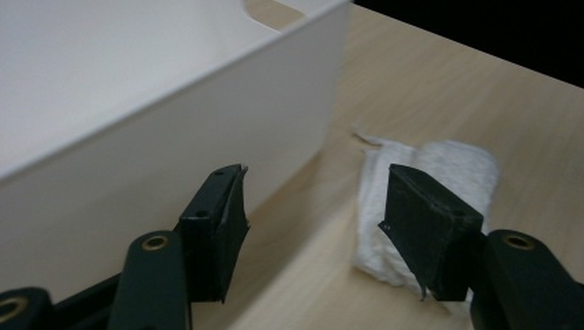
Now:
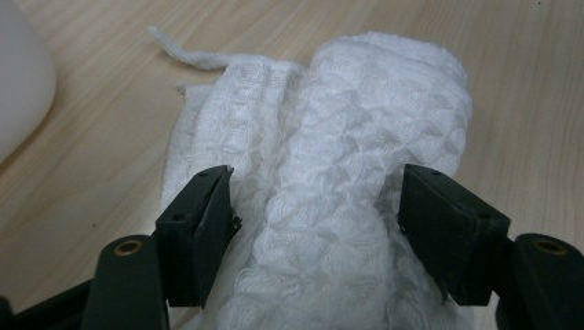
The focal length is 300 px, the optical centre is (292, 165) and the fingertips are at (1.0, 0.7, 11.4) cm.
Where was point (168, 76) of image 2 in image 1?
[357, 144]
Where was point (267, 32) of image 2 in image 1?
[403, 132]
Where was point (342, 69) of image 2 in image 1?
[435, 150]
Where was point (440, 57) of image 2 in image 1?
[479, 150]
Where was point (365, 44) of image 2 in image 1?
[445, 143]
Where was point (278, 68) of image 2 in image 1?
[407, 148]
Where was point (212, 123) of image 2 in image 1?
[380, 167]
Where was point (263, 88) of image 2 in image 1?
[403, 156]
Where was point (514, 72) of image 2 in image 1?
[538, 172]
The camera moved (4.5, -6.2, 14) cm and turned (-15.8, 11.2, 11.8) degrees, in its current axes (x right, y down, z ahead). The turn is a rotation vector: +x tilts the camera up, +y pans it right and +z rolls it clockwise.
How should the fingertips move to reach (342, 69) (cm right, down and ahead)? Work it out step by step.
Same point in image 1: (435, 150)
Lens distortion: small, but the parallax is too slight for a reliable depth
Depth ≈ 10.3 cm
Right of the camera = (x - centre x) · depth / focal length = (342 - 292) · 10.3 / 300 = 1.7 cm
Down from the camera = (y - centre y) · depth / focal length = (69 - 165) · 10.3 / 300 = -3.3 cm
From the fingertips = (right, down, depth) - fingertips = (1.7, -3.3, 10.3) - (1.0, 0.7, 11.4) = (0.7, -4.0, -1.1) cm
Between the fingers? no
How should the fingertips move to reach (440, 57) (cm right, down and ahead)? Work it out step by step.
Same point in image 1: (479, 150)
Lens distortion: too large to triangulate
Depth ≈ 12.2 cm
Right of the camera = (x - centre x) · depth / focal length = (440 - 292) · 12.2 / 300 = 6.0 cm
Down from the camera = (y - centre y) · depth / focal length = (57 - 165) · 12.2 / 300 = -4.4 cm
From the fingertips = (right, down, depth) - fingertips = (6.0, -4.4, 12.2) - (1.0, 0.7, 11.4) = (5.0, -5.1, 0.8) cm
Between the fingers? no
